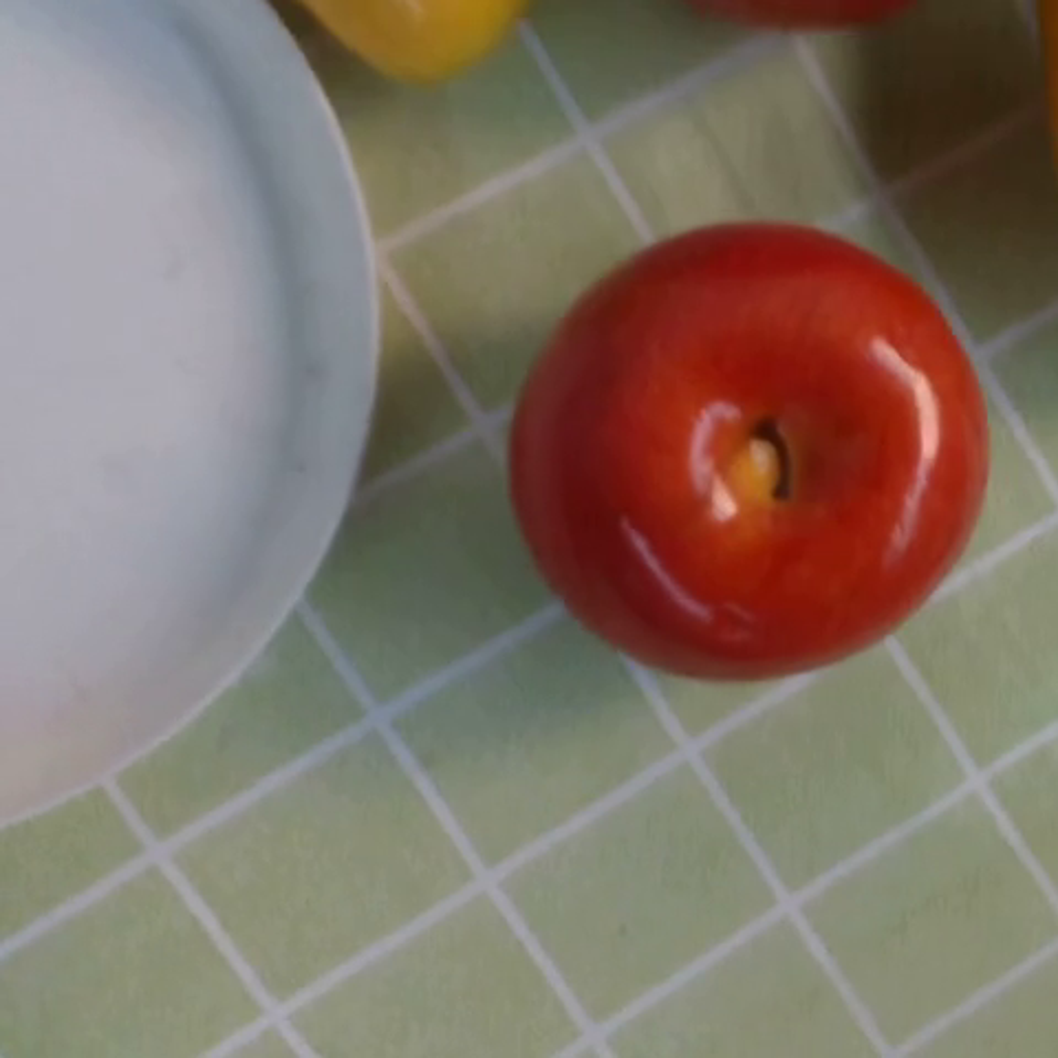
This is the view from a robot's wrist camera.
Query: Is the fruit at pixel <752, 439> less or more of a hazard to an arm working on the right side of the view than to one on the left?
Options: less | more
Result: more
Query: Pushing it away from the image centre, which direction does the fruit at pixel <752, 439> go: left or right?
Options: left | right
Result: right
